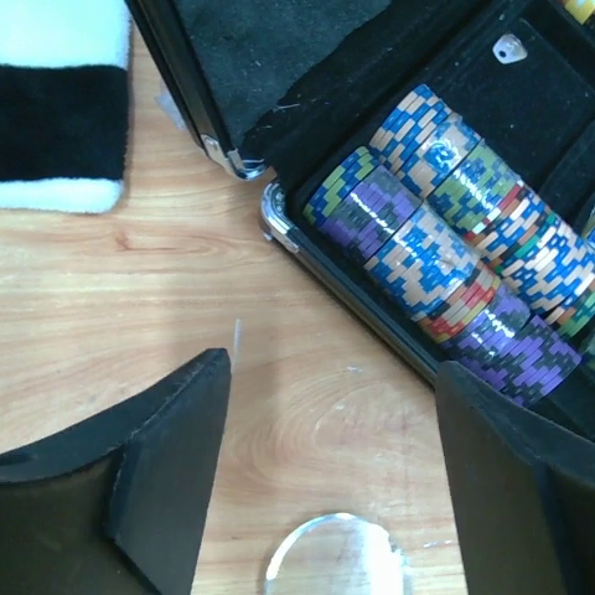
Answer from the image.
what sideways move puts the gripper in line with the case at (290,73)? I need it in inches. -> That's 0.8 in to the left.
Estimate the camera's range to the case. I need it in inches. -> Somewhere near 8.5 in.
